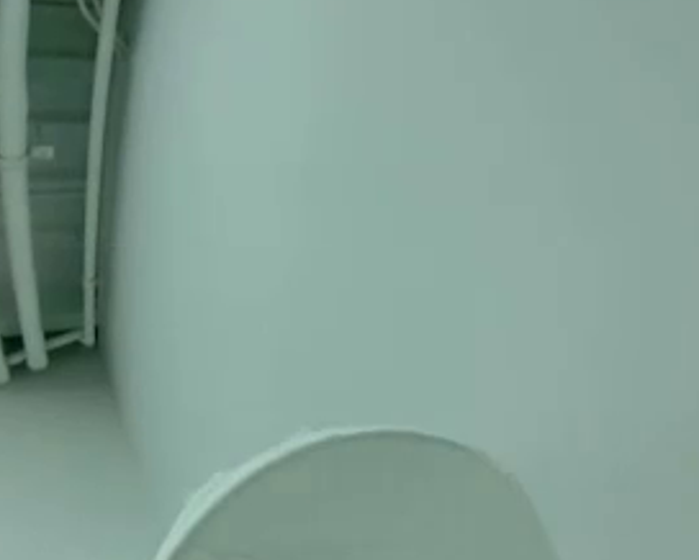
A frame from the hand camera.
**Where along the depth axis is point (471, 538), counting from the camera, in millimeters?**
Roughly 77 millimeters from the viewpoint.

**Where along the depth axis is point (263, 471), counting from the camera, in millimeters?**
Roughly 67 millimeters from the viewpoint.

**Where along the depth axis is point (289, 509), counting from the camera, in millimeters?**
Roughly 67 millimeters from the viewpoint.

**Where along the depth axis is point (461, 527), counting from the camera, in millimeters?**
Roughly 77 millimeters from the viewpoint.

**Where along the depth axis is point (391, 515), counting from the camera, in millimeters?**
Roughly 73 millimeters from the viewpoint.

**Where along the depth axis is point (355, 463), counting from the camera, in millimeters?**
Roughly 73 millimeters from the viewpoint.

